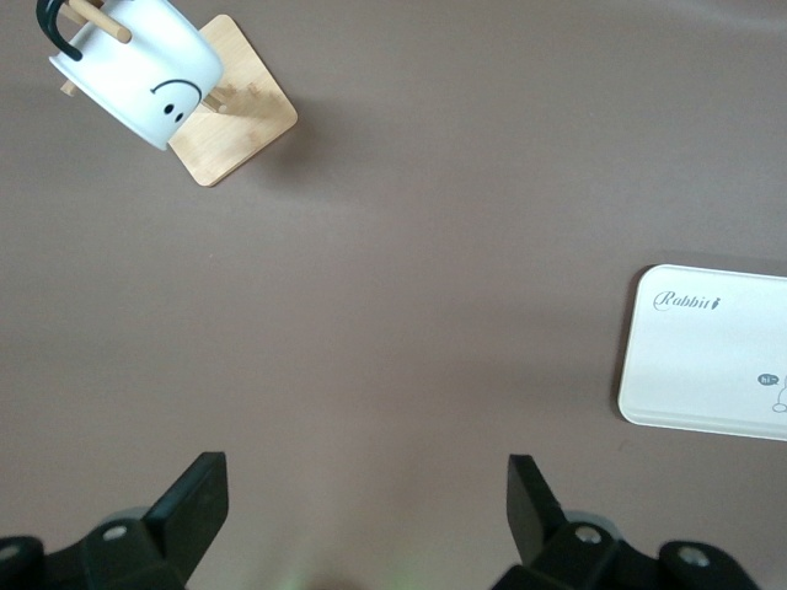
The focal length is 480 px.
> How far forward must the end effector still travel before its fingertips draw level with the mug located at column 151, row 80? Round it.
20 centimeters
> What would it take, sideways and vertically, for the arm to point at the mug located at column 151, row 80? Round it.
left: 17 centimeters, then up: 21 centimeters
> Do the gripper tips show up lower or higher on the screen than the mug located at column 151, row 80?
lower
